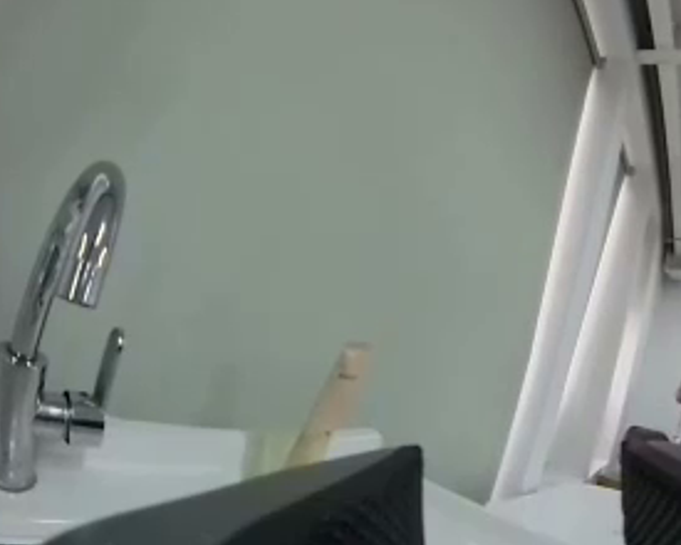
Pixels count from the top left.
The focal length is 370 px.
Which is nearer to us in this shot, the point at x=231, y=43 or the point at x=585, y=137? point at x=231, y=43
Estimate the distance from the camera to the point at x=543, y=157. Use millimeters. 1188
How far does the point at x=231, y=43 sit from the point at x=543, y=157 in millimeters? 1102
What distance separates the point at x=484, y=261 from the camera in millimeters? 1045
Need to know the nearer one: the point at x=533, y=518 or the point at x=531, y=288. point at x=533, y=518
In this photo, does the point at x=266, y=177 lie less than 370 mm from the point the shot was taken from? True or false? false
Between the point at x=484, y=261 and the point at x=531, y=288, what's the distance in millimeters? 368
